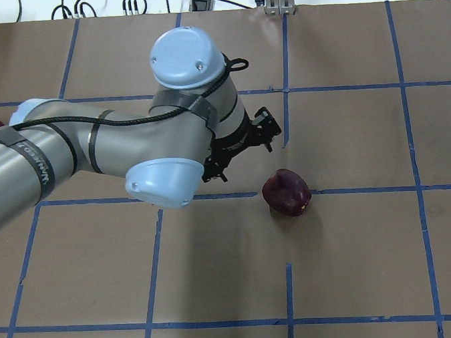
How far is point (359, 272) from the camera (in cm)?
81.3
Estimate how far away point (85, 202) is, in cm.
90.3
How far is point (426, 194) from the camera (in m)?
0.868
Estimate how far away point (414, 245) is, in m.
0.829
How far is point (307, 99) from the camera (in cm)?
96.8
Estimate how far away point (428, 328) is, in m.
0.769
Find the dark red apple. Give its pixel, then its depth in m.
(286, 194), 0.811 m
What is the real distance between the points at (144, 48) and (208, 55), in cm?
62.0
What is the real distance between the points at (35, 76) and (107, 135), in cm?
67.5
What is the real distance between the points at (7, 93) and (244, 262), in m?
0.665
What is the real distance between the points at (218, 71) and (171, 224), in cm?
41.5
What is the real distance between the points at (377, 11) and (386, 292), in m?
0.639
